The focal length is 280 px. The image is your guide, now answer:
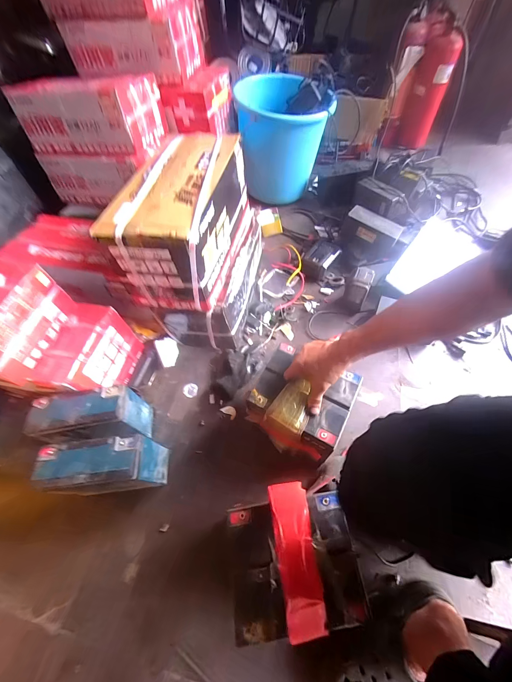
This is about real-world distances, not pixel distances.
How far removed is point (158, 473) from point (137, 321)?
0.41m

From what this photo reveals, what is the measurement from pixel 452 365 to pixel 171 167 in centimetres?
83.0

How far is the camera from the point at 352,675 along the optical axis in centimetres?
40.6

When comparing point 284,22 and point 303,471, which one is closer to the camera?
point 303,471

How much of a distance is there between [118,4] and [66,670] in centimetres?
133.4

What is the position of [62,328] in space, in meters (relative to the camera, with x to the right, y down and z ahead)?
(-0.424, -0.026, 0.611)

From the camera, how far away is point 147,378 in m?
0.75

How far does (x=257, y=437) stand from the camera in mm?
656

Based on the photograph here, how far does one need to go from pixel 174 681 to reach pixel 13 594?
1.131 feet

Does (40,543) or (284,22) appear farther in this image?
(284,22)

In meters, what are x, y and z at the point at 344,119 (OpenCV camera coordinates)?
(0.322, -0.808, 1.004)

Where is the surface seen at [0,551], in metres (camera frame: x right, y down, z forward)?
(-0.516, 0.426, 0.566)

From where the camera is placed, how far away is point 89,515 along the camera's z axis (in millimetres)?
602

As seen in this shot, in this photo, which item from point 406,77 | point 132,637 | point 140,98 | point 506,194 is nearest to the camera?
point 132,637

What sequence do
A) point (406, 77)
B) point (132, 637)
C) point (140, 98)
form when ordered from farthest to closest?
1. point (406, 77)
2. point (140, 98)
3. point (132, 637)

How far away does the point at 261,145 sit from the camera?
0.97 meters

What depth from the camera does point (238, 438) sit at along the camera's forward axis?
658 mm

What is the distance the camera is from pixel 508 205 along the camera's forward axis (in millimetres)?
1350

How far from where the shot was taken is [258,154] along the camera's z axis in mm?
1018

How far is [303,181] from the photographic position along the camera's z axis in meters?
1.12

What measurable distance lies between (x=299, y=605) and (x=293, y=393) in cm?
28.1

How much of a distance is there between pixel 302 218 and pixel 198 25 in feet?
2.29

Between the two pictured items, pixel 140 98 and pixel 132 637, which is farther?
pixel 140 98
